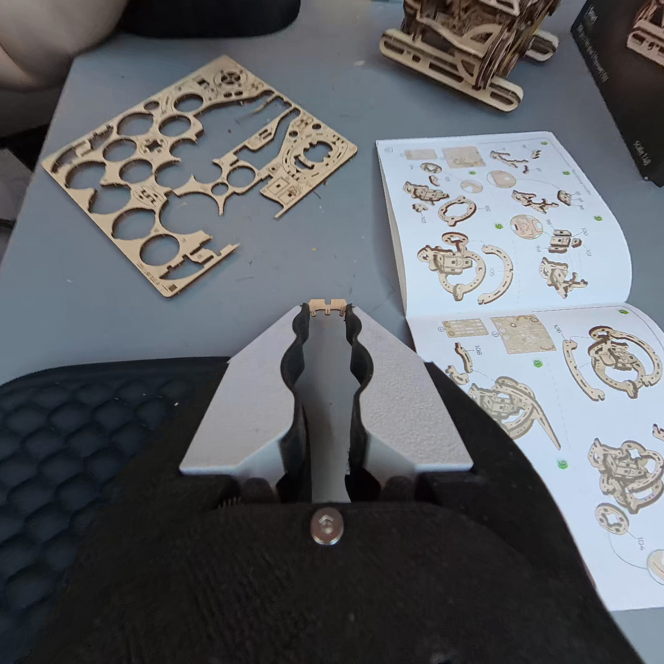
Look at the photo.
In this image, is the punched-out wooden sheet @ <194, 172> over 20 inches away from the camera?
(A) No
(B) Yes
A
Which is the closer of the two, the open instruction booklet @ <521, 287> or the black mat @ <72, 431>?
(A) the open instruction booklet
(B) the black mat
B
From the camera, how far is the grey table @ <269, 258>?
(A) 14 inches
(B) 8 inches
B
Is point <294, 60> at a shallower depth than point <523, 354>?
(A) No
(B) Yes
A
